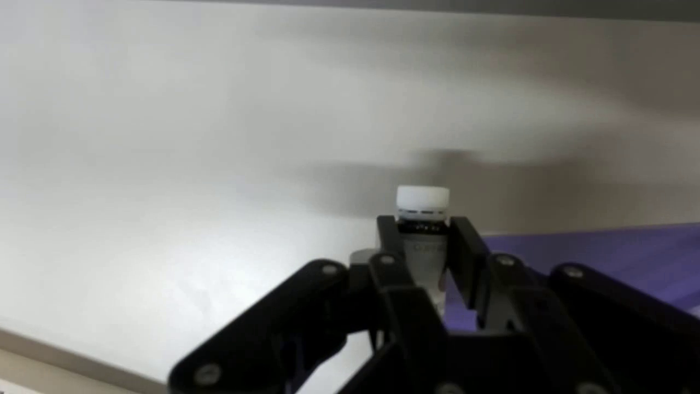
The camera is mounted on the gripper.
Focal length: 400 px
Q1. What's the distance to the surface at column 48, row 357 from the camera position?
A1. 236 mm from the camera.

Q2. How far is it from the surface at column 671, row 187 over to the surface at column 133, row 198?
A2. I'd say 304 mm.

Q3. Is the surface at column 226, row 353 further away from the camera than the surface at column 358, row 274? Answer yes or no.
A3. No

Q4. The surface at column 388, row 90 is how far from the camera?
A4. The depth is 225 mm.

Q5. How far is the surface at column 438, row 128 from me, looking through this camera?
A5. I'd estimate 226 mm.

